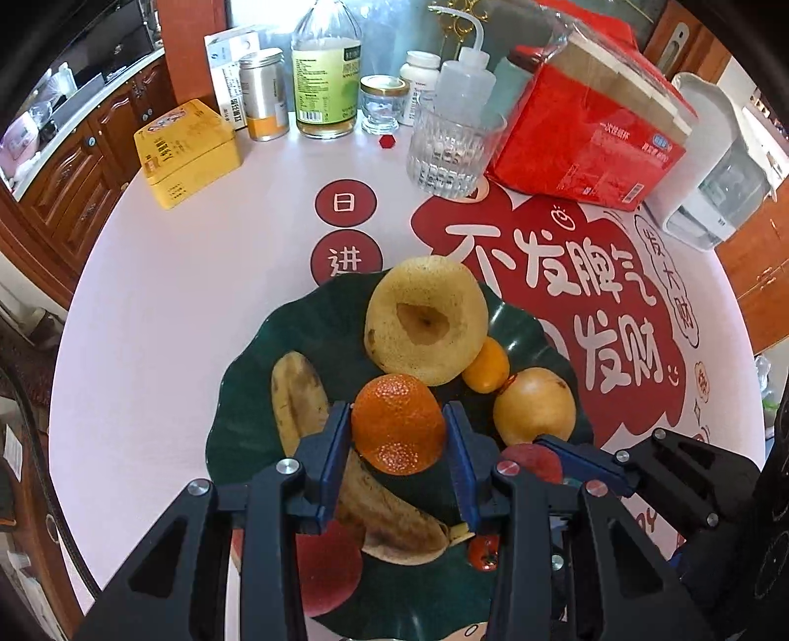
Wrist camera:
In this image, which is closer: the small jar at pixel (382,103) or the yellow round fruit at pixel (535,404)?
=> yellow round fruit
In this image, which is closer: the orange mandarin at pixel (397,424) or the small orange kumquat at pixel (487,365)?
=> orange mandarin
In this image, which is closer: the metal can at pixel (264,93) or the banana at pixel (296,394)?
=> banana
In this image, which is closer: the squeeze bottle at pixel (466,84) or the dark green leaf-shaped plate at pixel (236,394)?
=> dark green leaf-shaped plate
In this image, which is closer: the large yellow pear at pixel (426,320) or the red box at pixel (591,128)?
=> large yellow pear
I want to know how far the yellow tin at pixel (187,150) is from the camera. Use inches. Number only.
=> 8.0
